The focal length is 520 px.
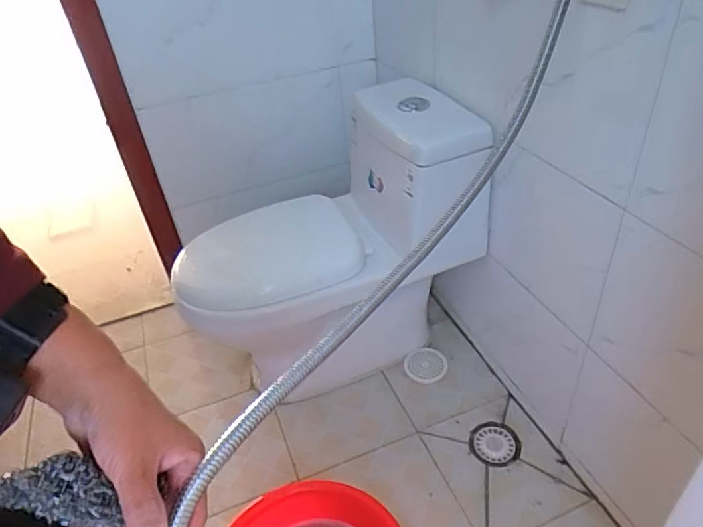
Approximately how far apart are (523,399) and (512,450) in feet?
0.406

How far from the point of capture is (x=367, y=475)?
1.164m

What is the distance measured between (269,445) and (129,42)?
40.59 inches

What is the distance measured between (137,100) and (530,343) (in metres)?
1.138

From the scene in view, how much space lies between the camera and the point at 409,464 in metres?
1.175

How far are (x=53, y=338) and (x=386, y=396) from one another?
104.9cm

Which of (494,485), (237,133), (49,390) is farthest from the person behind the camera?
(237,133)

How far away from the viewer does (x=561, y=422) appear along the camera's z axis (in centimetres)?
115.2

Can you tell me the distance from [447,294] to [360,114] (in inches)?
22.09

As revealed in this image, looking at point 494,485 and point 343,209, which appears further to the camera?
point 343,209

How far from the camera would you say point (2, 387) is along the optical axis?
0.319 meters

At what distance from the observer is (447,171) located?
3.366 ft

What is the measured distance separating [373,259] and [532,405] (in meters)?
0.517

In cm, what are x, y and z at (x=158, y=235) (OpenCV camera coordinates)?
(-57.1, -8.2, 154.2)

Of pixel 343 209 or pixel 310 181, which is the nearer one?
pixel 343 209

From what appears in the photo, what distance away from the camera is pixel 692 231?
0.692m

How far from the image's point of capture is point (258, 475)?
1200 millimetres

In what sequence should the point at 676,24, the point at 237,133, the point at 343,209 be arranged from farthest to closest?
the point at 237,133
the point at 343,209
the point at 676,24

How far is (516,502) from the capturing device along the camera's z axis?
1.088 m

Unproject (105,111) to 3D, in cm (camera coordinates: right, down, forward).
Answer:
(-63.8, -39.5, 135.1)

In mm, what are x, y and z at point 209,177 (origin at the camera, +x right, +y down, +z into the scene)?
(-408, -247, 1498)

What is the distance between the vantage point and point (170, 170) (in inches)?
57.41
